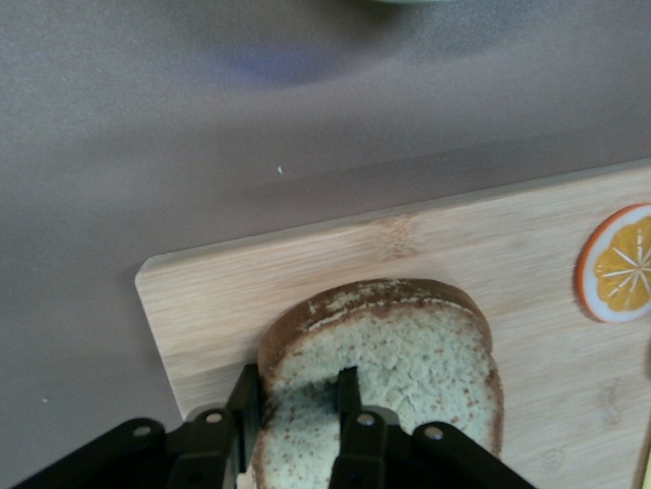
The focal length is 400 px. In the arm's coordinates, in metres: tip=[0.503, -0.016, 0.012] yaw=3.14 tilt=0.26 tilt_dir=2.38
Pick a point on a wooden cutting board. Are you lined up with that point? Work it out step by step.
Wooden cutting board: pixel (458, 246)
Where the gripper would land: (302, 389)
Offset right in the image: about 0.067 m
Offset up in the image: about 0.057 m
Image right, in the arm's axes = (cos(yaw), sin(yaw)) = (cos(3.14), sin(3.14)) = (-1.000, 0.002)
Image up, in the arm's axes = (-sin(yaw), cos(yaw)) = (-0.002, -1.000)
Move = offset right * image right + offset up * image up = 0.067 * (-1.000, 0.002) + 0.057 * (-0.002, -1.000) = (-0.067, -0.057) m
New position = tip + move = (0.503, -0.016) + (-0.067, -0.057) = (0.436, -0.073) m
Distance to move = sqrt((-0.067)^2 + (-0.057)^2) = 0.088 m
Lined up (within 0.02 m)? 0.088 >= 0.02, so no
